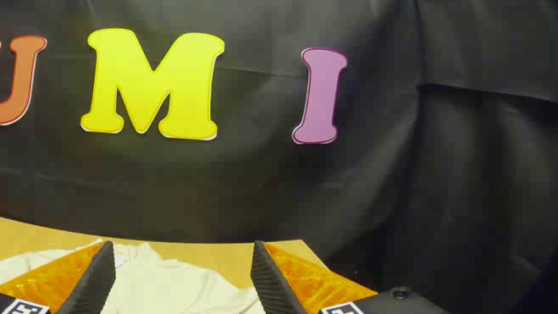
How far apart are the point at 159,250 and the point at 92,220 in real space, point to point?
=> Measured point to point, the point at 159,250 and the point at 92,220 are 12.3 in apart.
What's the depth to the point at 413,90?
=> From where the picture was taken, the point at 413,90 is about 45.3 in away.
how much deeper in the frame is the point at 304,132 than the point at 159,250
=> Seen from the camera, the point at 304,132 lies further off than the point at 159,250 by about 9.9 in.
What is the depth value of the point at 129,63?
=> Measured from the camera, the point at 129,63 is 29.7 in away.
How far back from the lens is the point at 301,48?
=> The point at 301,48 lies at roughly 38.0 in from the camera.
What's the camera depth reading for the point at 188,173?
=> The point at 188,173 lies at roughly 34.9 in from the camera.
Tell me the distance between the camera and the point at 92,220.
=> The point at 92,220 lies at roughly 31.5 in from the camera.
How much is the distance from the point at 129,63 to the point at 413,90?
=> The direct distance between the point at 129,63 and the point at 413,90 works out to 47.9 in.
